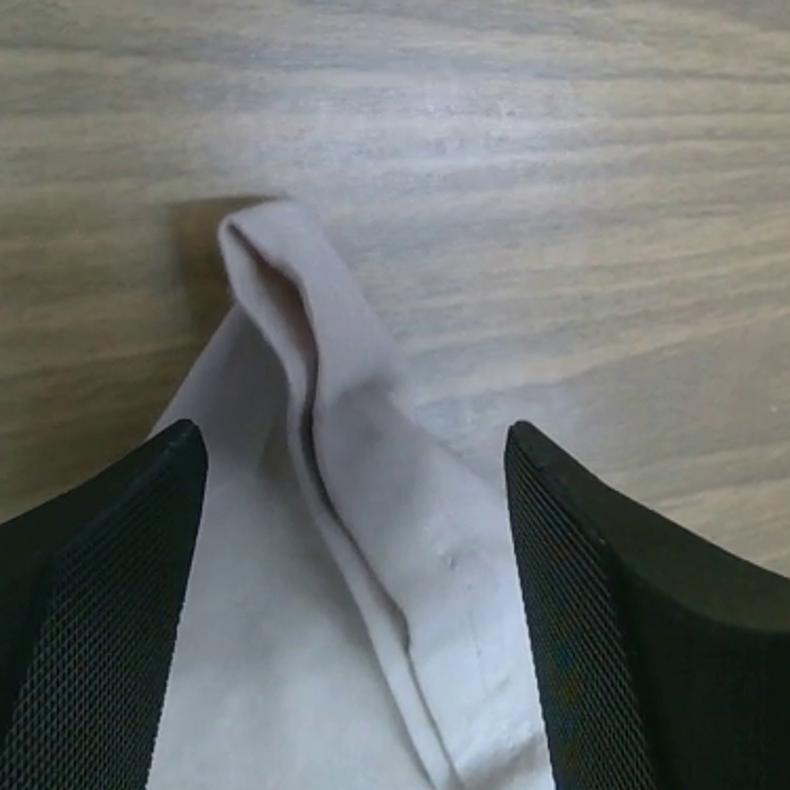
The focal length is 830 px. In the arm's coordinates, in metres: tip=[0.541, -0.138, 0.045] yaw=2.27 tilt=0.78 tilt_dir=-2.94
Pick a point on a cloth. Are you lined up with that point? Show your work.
Cloth: pixel (352, 692)
Going straight down, the gripper lands at: (330, 423)
Gap right in the picture: about 0.009 m
Gap up in the picture: about -0.070 m
Picture right, in the arm's axes = (cos(yaw), sin(yaw)) = (cos(2.27), sin(2.27)) = (-0.644, 0.765)
Picture up, in the arm's axes = (-sin(yaw), cos(yaw)) = (-0.765, -0.644)
Move = gap right * picture right + gap up * picture up = 0.009 * (-0.644, 0.765) + (-0.070) * (-0.765, -0.644) = (0.048, 0.052) m
New position = tip + move = (0.541, -0.138) + (0.048, 0.052) = (0.589, -0.086) m
Length of the move = sqrt(0.048^2 + 0.052^2) = 0.071 m
Lined up (within 0.02 m)? 0.071 >= 0.02, so no
